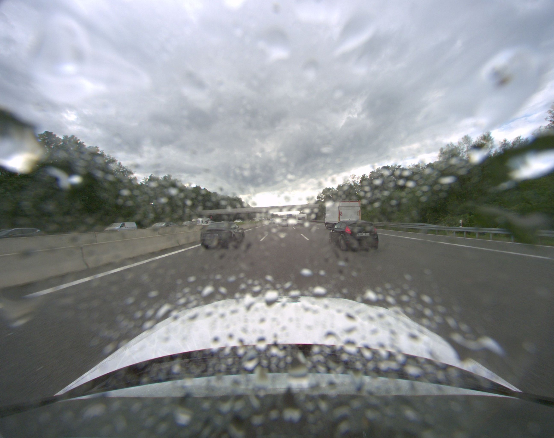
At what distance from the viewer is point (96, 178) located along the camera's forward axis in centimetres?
4486

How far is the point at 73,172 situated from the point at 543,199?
62.3 m

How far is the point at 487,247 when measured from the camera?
32.3 feet

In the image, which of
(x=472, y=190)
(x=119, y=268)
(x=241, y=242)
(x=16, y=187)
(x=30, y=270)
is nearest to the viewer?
(x=30, y=270)

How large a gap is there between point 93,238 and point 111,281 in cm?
929

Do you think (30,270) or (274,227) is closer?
(30,270)

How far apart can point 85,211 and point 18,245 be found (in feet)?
174

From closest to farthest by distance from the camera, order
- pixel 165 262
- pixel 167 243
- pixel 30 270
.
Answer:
pixel 30 270, pixel 165 262, pixel 167 243

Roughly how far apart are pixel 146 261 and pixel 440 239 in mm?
16655

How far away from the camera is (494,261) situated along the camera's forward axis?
6.71 meters

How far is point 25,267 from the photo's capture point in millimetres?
5302

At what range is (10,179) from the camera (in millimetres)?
35690

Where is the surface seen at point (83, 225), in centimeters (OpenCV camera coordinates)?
(-3895, 143, 4087)

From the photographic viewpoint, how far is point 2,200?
30.2 m

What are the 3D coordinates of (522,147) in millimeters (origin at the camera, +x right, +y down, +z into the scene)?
(20845, -5963, 17921)

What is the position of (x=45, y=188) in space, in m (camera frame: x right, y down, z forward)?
(-42.03, -5.09, 37.01)

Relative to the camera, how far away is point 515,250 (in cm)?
880

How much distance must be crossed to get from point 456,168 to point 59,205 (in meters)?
60.2

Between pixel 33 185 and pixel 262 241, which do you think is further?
pixel 33 185

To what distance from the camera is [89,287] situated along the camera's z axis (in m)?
4.90

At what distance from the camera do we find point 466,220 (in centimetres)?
1850

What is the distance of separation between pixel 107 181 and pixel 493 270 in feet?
236

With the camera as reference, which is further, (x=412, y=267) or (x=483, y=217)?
(x=483, y=217)
